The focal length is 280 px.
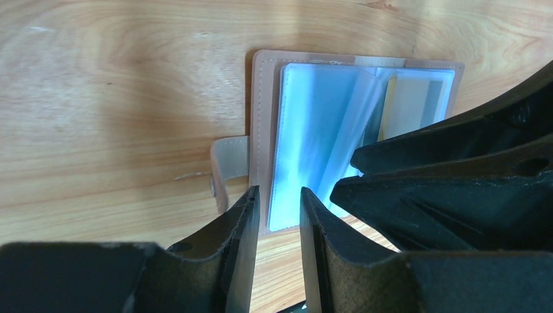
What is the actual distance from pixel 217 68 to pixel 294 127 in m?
0.050

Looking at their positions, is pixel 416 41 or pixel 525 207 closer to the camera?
pixel 525 207

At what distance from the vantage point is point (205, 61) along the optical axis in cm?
12.4

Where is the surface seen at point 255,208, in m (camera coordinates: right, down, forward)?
(-0.011, 0.021, 0.119)

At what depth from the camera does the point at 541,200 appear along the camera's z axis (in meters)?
0.093

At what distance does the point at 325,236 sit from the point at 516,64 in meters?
0.266

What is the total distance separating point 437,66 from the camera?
0.194 meters

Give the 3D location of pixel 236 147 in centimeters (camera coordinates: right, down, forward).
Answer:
(-2.3, -0.6, 14.3)

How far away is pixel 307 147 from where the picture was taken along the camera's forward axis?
15.9 centimetres

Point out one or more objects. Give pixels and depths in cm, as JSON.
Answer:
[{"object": "card holder", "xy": [306, 150], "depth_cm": 16.0}]

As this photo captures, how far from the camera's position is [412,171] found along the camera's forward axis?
119 millimetres

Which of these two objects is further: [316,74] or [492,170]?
[316,74]

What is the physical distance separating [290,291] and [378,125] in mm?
130

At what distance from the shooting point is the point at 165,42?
0.374 feet

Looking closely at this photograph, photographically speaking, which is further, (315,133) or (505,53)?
(505,53)

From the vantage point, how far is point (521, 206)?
0.098m

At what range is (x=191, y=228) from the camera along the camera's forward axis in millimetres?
147

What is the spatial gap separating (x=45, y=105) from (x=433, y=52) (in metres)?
0.213
